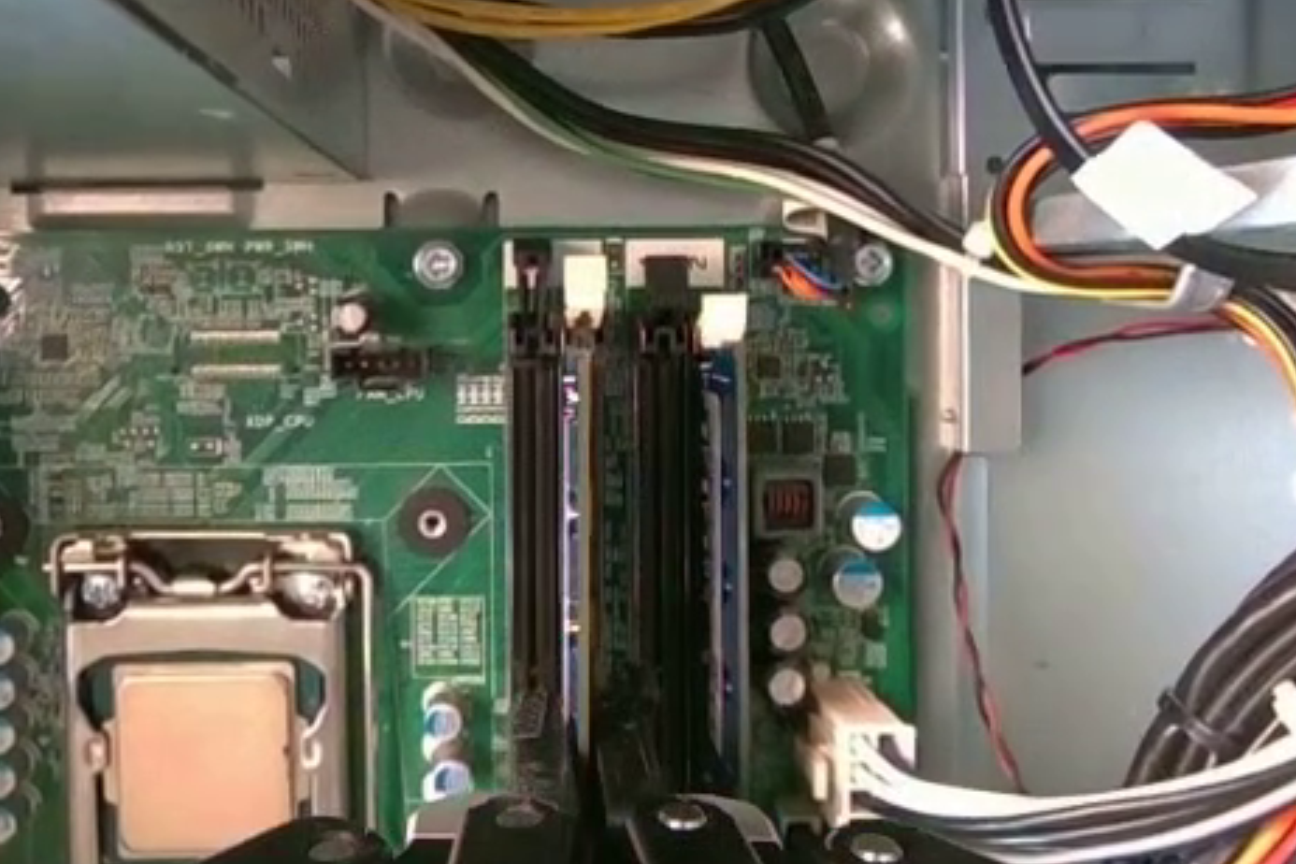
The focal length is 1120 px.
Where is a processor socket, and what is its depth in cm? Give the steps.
Pixel: (208, 741)
Edge pixels: (69, 725), (374, 706)
Size in pixels = sqrt((374 - 69)**2 + (725 - 706)**2) = 306 px
Physical size ~ 5.0 cm
Depth = focal length * physical size / size in pixels = 1120 * 5.0 / 306 = 18.3 cm
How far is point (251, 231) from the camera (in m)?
0.187
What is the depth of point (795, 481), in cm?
18.1
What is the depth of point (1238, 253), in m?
0.125
